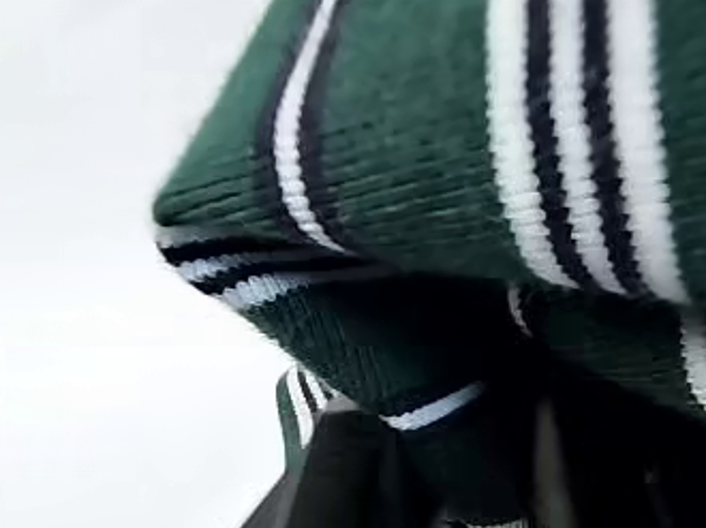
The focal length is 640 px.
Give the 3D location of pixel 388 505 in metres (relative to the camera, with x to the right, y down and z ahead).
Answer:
(0.004, 0.026, 0.068)

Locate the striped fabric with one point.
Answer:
(692, 75)

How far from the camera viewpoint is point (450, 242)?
0.181 ft

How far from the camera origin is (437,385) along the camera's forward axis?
0.066 meters

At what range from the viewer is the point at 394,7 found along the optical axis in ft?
0.193

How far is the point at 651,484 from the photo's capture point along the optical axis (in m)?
0.057

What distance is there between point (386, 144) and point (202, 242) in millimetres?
22

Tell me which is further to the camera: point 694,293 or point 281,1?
point 281,1

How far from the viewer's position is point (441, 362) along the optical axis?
6.7 cm

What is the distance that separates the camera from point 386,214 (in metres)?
0.056

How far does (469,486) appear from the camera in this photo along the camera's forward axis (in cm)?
6.9

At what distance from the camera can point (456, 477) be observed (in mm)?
69

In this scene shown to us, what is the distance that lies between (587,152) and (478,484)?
3.9 centimetres

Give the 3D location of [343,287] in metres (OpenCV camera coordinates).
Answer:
(-0.001, 0.002, 0.066)
